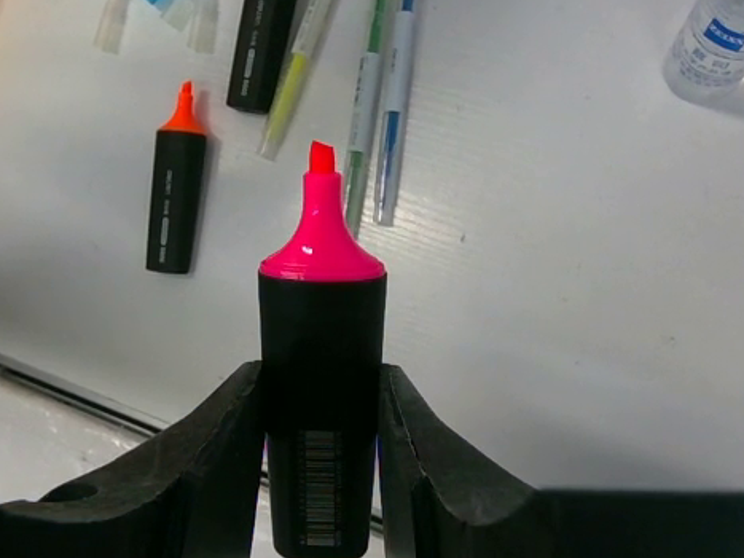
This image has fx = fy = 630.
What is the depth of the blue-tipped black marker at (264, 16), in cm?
30.3
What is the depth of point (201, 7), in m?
0.332
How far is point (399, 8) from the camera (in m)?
0.302
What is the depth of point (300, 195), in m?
0.316
